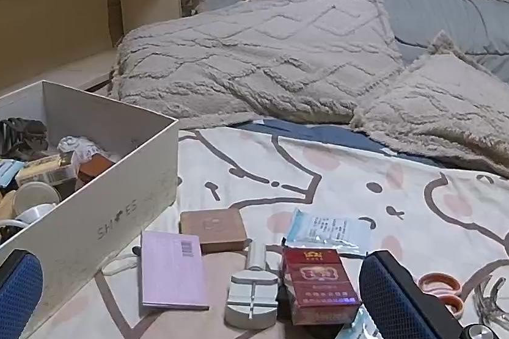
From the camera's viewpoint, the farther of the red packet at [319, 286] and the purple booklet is the purple booklet.
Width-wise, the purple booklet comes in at 6.3 cm.
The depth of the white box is 36.7 cm.
